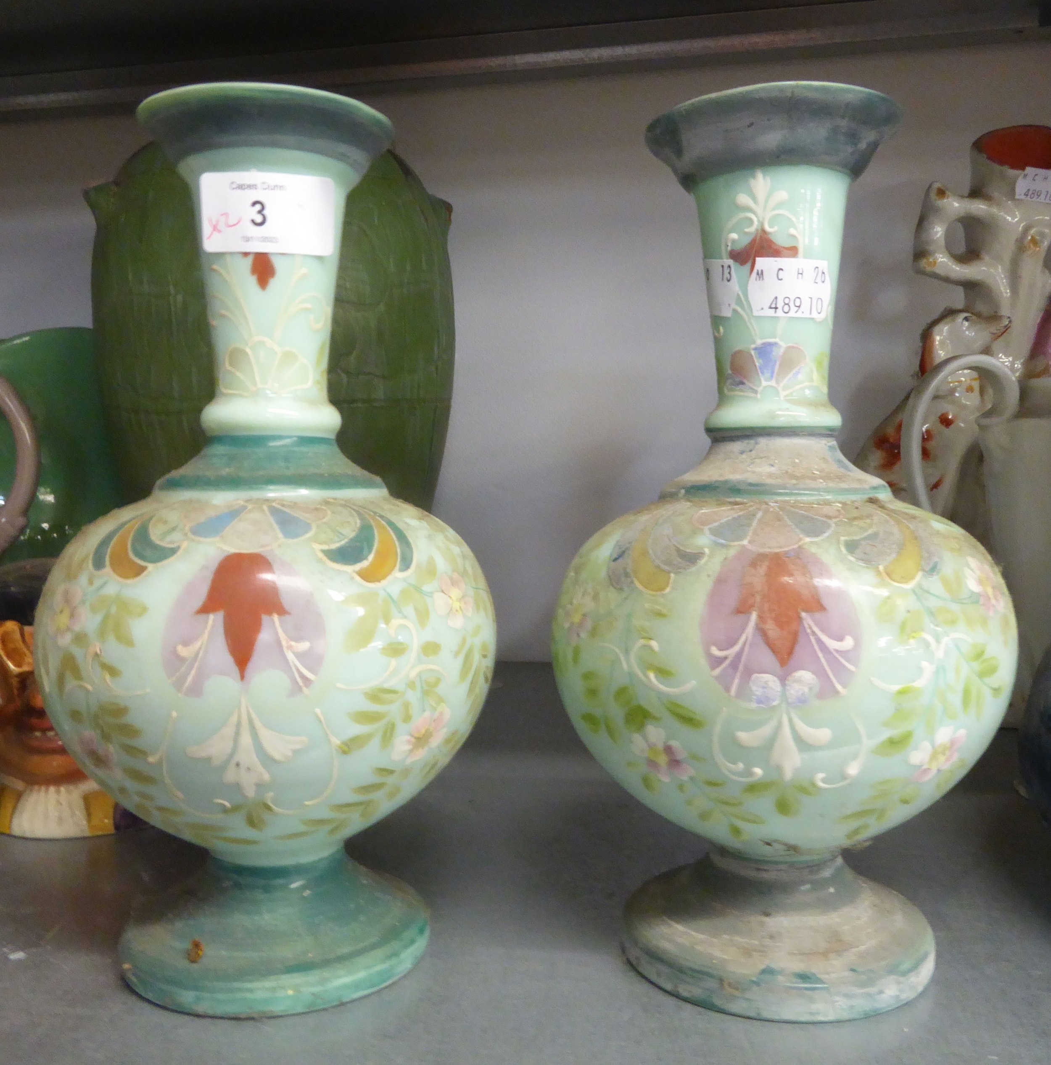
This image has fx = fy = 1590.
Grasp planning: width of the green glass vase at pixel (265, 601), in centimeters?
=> 14.6
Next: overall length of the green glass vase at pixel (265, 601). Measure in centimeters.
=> 30.0
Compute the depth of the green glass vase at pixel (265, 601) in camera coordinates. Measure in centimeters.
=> 49.4
